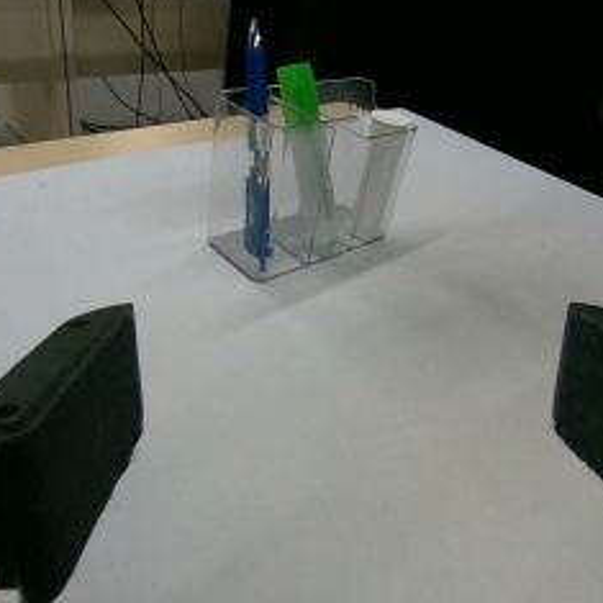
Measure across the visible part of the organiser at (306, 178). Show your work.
Actual span: about 13.0 cm
Edge pixels: (211, 178), (401, 178)
Span in the image = 401 - 211 = 190 px
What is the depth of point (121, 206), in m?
0.40
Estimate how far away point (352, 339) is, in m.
0.32
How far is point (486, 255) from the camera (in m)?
0.43
